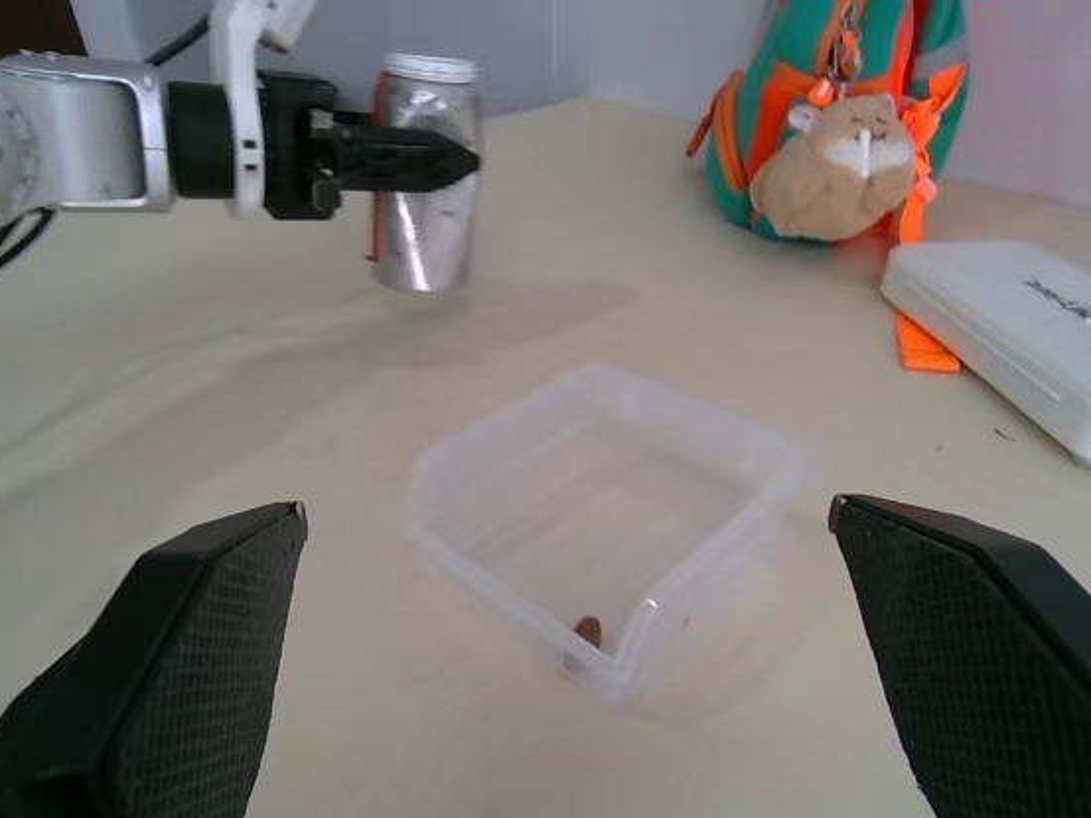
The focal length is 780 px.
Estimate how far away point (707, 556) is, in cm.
23.9
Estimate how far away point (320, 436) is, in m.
0.343
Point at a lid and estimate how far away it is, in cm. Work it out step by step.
Position in the image: (411, 68)
Endpoints: (385, 63), (476, 73)
Apparent size = sqrt((476 - 385)^2 + (73 - 63)^2) = 92 px
Actual size ≈ 4.1 cm
Distance = focal length * actual size / apparent size = 780 * 4.1 / 92 = 34.8 cm
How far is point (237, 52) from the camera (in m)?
0.306
